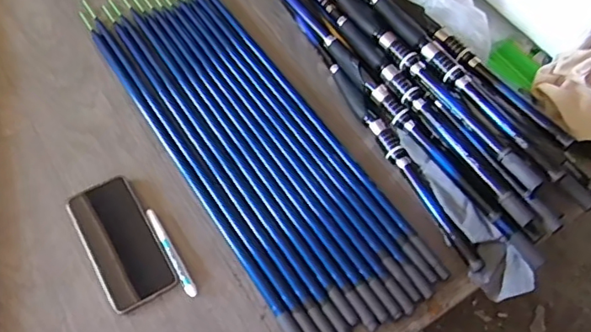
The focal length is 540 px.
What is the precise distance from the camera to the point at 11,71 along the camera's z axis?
2.465 ft

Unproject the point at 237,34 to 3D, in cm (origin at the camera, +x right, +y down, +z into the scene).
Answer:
(-8.6, -19.6, 80.6)

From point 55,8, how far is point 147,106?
0.244 meters

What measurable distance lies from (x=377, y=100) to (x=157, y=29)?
0.348 m

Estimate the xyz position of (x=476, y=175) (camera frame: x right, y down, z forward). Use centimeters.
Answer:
(21.9, 1.2, 64.9)

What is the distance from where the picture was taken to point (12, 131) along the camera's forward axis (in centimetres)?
70.1

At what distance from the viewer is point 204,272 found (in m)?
0.633

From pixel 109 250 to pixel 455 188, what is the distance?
0.425 meters

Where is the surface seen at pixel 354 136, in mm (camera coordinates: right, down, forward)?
(82, -42, 747)

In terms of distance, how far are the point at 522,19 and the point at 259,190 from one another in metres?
0.481

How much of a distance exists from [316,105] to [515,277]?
34.5 centimetres

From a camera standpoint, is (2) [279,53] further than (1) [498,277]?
Yes

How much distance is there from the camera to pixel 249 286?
0.622 metres

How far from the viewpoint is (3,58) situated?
29.96 inches

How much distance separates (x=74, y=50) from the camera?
78.2 cm

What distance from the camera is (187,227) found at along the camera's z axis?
659mm

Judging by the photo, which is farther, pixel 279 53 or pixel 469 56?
pixel 279 53

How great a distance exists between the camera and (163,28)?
807mm

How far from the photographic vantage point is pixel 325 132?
730 millimetres

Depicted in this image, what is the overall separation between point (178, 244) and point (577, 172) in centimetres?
51.3

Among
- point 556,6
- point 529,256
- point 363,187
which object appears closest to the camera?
point 529,256

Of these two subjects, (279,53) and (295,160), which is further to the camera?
(279,53)

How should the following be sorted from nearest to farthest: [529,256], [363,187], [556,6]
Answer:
[529,256], [363,187], [556,6]
